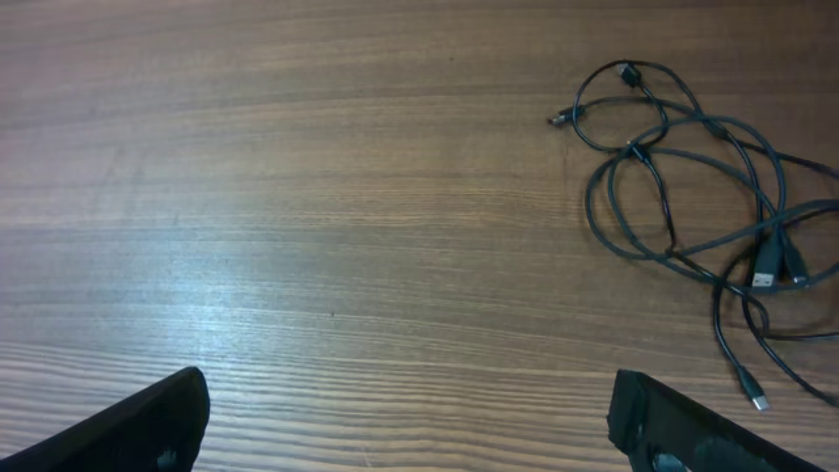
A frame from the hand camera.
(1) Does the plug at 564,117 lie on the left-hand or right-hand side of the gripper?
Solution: right
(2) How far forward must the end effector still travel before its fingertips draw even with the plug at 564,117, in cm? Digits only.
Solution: 33.4
